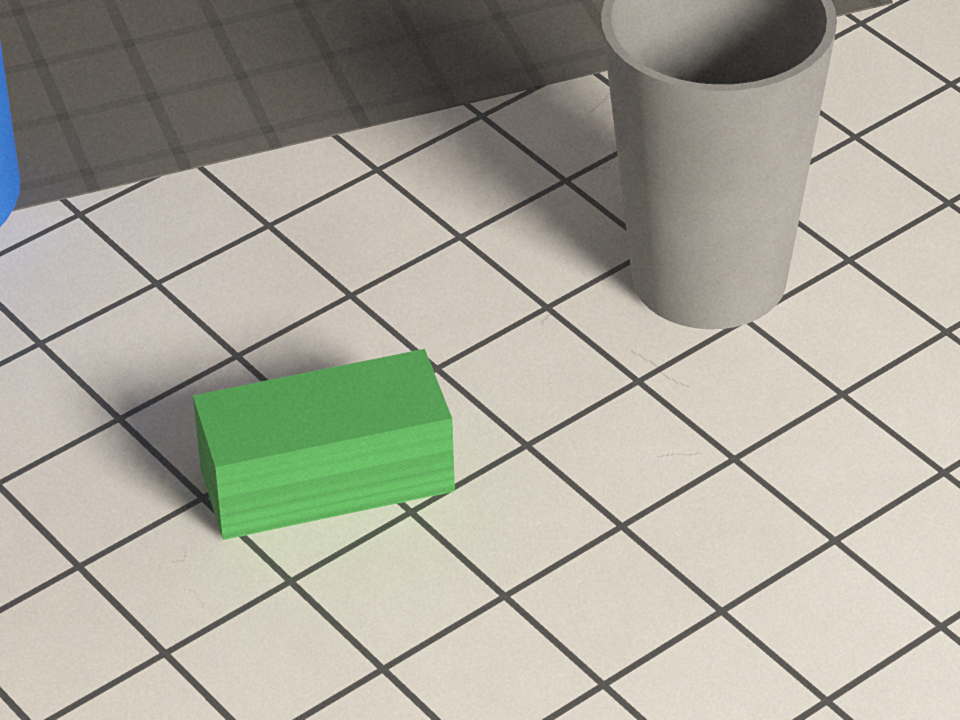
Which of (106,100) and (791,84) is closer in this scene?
(791,84)

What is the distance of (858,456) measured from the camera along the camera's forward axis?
1.045 metres

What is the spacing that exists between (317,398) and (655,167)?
126mm

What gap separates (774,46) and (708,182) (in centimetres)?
6.0

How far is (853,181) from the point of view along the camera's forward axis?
114.2cm

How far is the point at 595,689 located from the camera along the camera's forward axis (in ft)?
3.206

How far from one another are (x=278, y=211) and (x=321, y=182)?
0.020m

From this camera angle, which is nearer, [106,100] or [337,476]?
[337,476]

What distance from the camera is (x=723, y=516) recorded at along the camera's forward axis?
40.44 inches

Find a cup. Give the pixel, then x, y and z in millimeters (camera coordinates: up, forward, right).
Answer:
[714,146], at (64, 1027, 71)

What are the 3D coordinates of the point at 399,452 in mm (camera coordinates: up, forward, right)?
(-28, 1020, -24)

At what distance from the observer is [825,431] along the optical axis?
1.053 meters

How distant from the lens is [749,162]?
1.033 meters

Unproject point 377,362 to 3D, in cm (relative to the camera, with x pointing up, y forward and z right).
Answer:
(-0.1, 103.5, -3.1)

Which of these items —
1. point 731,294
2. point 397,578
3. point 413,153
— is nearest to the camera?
point 397,578

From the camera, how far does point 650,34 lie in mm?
1069

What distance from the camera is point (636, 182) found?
1.057 metres

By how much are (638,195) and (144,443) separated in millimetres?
172
